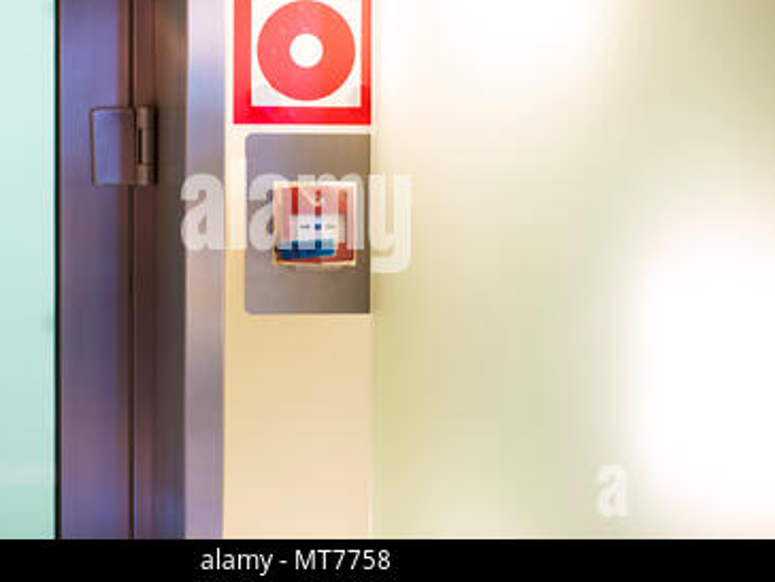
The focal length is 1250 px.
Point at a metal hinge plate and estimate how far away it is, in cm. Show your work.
Position in the image: (124, 146)
Edge pixels: (122, 184), (126, 107)
Span in the image = √((126 - 122)² + (184 - 107)²) = 77 px
True span ≈ 7.3 cm
Distance = focal length · true span / span in the image = 1250 · 7.3 / 77 = 118.5 cm
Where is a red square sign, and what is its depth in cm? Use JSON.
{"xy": [303, 50], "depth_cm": 135.7}
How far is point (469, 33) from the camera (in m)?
1.397
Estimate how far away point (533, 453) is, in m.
1.409
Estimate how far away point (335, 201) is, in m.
1.366
